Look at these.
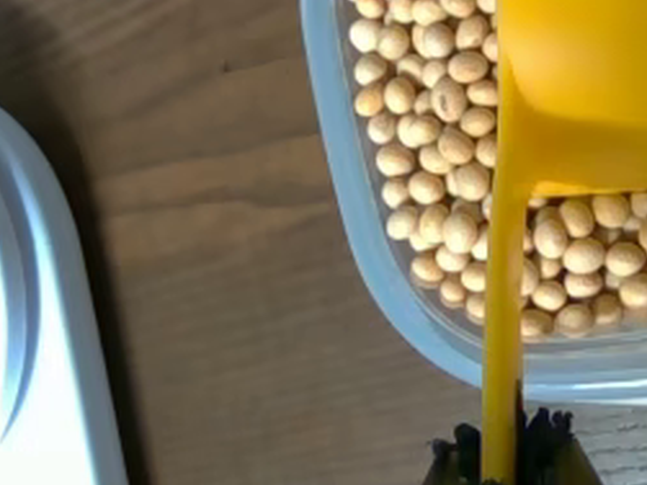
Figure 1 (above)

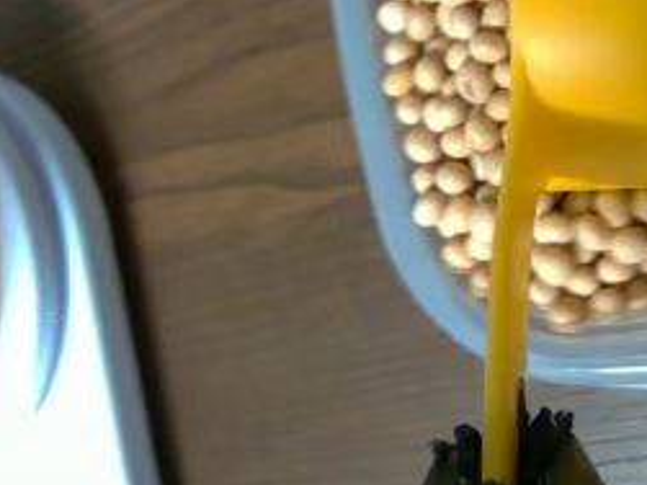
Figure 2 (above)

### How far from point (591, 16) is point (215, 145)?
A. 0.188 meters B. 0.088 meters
A

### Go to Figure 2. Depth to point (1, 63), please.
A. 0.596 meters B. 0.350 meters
B

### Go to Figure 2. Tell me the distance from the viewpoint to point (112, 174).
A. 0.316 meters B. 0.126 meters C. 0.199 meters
A

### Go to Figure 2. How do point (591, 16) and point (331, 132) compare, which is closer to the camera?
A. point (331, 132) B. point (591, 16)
B

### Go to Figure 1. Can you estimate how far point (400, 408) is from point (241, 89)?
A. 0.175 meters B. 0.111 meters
B

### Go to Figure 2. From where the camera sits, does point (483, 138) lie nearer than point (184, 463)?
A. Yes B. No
A

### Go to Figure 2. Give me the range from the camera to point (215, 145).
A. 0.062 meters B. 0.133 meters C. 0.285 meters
C

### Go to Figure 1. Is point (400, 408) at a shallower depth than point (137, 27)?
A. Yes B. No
A

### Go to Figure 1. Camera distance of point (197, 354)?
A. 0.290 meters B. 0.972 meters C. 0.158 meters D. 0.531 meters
A

